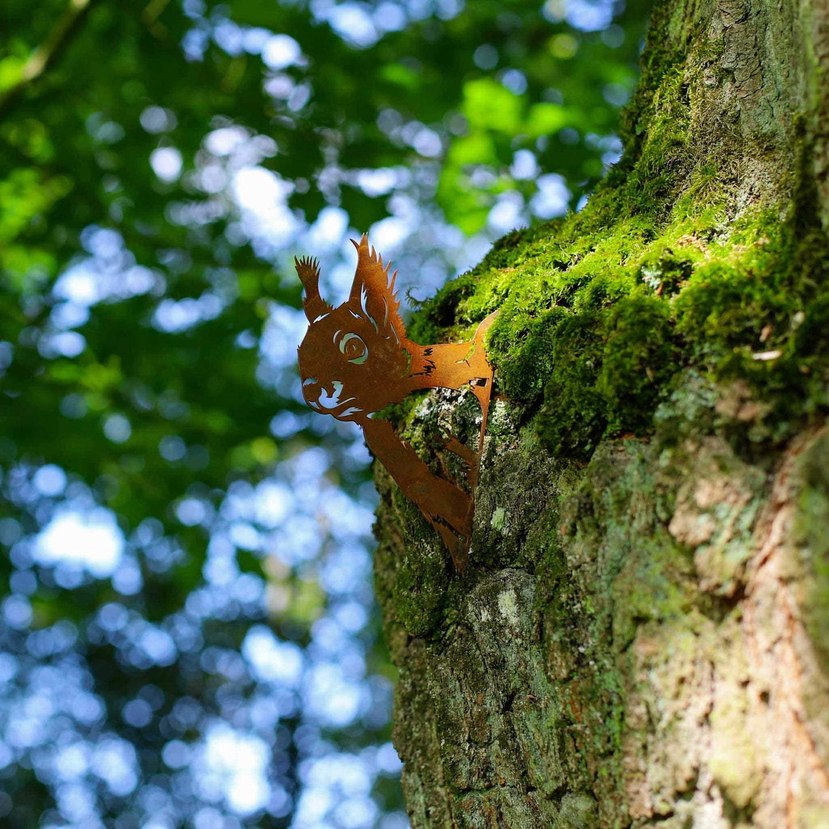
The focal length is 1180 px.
Q: Taking the spot at (x=759, y=355) as the closer one, how much farther is the spot at (x=657, y=200)?
A: ~13.6 cm
Q: Tell me the distance from the camera to the squirrel whisker cutout at pixel (x=384, y=376).
A: ~65.8 cm
Q: How far is the spot at (x=591, y=646) from me, looking through this camera?
A: ~56.7 cm
Q: Find the depth of the spot at (x=643, y=651).
A: ~53.5 cm
